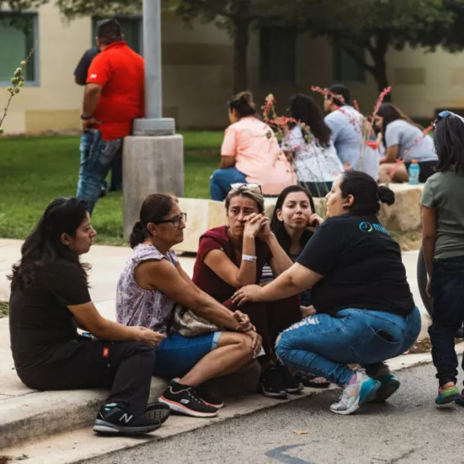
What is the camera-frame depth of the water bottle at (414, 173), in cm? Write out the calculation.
Edges: (414, 159), (414, 184)
True size across the view ~ 25.8 cm
Apparent size = 184 - 159 = 25 px
Focal length ~ 1100 px
Distance from the camera = focal length * true size / apparent size = 1100 * 25.8 / 25 = 1135.2 cm
